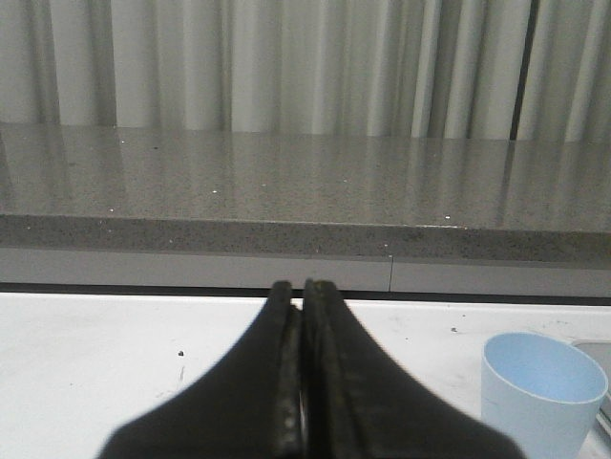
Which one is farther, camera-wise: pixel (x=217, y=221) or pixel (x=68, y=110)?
pixel (x=68, y=110)
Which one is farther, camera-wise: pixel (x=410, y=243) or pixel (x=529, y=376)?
pixel (x=410, y=243)
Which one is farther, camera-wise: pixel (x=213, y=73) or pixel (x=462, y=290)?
pixel (x=213, y=73)
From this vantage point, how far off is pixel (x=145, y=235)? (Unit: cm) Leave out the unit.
53.4
